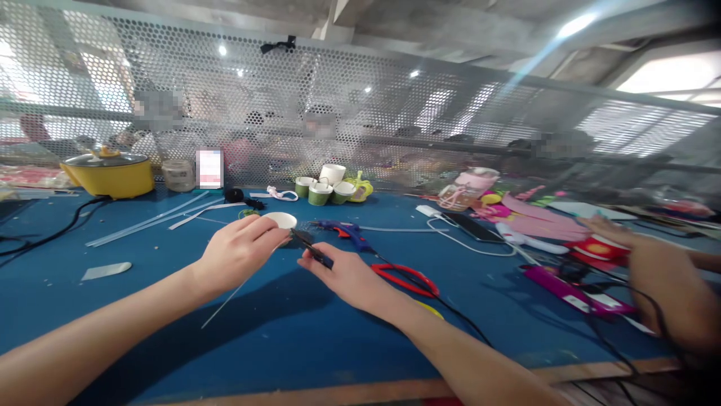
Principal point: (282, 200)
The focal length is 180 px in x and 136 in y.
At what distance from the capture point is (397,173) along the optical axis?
3.231 ft

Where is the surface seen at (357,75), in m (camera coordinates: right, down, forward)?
(3.247, -7.167, 7.767)

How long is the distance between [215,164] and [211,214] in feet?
0.79

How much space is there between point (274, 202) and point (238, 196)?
0.11 meters

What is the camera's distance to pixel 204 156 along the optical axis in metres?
0.57

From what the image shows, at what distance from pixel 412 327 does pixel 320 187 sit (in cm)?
42.7

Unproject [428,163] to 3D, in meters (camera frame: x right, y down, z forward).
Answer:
(0.794, -0.267, 0.974)

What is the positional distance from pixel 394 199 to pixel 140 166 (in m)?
0.82

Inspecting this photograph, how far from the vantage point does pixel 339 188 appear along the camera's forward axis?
1.821 feet

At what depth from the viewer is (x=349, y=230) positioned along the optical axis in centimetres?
41.6

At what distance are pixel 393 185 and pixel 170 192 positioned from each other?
91.0cm

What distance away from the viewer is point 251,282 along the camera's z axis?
29.1 centimetres

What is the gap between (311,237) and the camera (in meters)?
0.41

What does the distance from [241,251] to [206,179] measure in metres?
0.48

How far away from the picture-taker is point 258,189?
0.64 metres

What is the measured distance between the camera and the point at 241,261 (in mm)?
164

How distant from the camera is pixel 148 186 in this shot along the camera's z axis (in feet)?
1.69

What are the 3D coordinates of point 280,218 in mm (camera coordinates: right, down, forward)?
(-4, 49, 355)
